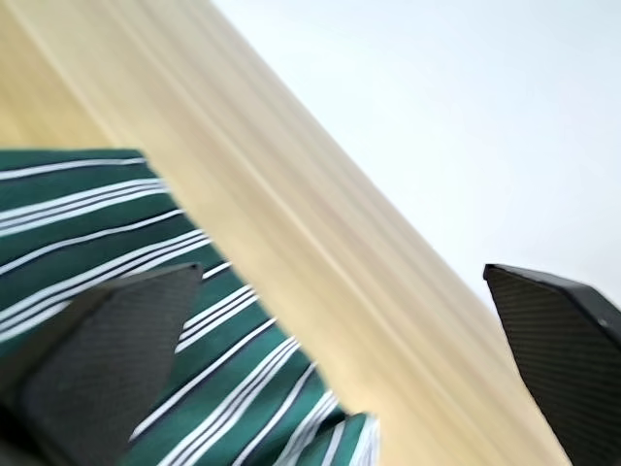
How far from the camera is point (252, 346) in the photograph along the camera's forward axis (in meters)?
0.21

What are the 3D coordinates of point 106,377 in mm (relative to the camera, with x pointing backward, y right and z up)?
(-66, -47, -29)

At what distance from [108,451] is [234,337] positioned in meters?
0.14

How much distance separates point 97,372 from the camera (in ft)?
0.21

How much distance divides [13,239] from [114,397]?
0.15 m

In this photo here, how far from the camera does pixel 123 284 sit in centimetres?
7.0

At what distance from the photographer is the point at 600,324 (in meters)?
0.05

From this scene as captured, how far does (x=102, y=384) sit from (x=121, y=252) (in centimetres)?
14.7

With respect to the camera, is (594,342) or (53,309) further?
(53,309)

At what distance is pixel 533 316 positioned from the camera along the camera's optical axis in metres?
0.07

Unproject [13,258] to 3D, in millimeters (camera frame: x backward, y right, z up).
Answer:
(-149, -154, -5)

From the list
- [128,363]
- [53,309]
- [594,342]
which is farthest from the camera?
[53,309]

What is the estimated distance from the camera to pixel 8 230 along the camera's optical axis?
15.3cm

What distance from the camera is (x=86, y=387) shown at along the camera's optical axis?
61 millimetres

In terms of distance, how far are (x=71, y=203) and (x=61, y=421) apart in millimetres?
176

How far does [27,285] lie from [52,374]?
0.435 ft

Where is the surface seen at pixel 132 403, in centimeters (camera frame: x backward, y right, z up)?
(-7.3, -4.5, -3.8)

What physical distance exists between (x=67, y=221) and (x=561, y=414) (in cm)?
23.6

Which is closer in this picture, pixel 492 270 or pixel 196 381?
pixel 492 270

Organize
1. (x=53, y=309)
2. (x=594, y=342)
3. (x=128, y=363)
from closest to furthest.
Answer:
(x=594, y=342) → (x=128, y=363) → (x=53, y=309)

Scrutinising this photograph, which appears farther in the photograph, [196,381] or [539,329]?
[196,381]

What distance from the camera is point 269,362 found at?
21.4 centimetres

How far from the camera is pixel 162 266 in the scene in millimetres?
200
